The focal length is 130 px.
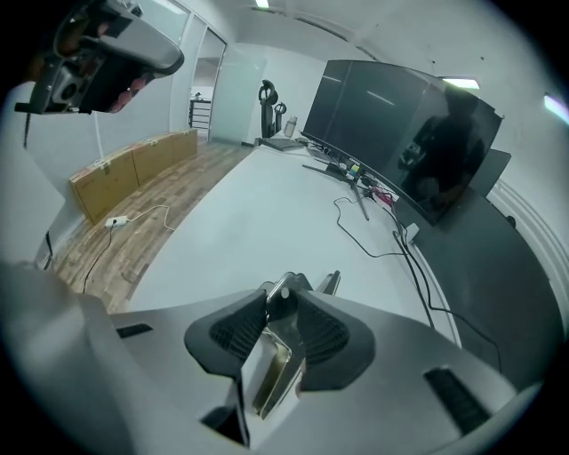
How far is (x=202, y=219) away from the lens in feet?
0.603

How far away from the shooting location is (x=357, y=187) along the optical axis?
19.99 inches

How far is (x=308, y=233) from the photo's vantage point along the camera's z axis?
234 millimetres

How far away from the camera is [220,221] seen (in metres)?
0.192

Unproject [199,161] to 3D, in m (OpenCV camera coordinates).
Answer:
(-1.423, -1.085, 1.922)

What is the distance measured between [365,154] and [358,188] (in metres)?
0.168

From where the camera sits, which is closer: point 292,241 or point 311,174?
point 292,241

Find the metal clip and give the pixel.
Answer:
[276, 364]

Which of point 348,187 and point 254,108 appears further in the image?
point 254,108

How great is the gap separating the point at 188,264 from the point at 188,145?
8.801 feet

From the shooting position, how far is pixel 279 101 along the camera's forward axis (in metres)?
2.346

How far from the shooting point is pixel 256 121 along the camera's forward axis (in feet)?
8.809

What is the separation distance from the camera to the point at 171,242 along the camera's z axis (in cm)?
14.2

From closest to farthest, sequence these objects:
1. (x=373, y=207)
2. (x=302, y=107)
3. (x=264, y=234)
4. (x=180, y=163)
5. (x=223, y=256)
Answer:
(x=223, y=256), (x=264, y=234), (x=373, y=207), (x=180, y=163), (x=302, y=107)

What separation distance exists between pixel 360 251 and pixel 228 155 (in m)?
2.881

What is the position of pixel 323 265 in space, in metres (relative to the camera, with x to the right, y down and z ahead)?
(0.058, 0.059, 0.191)

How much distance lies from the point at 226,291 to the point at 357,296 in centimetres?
17.5

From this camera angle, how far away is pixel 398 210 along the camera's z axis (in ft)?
1.383
